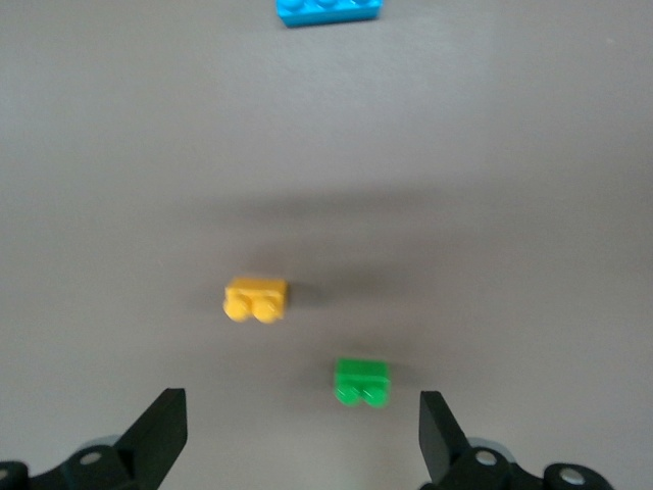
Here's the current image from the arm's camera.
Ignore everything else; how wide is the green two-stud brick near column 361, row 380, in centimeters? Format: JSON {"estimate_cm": 4.7}
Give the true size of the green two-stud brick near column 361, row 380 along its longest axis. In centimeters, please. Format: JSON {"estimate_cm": 6.7}
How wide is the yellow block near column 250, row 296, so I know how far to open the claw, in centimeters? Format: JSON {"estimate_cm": 6.6}
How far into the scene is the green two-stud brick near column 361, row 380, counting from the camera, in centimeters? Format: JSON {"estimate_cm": 47.2}
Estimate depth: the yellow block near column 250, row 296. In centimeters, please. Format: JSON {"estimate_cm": 44.5}
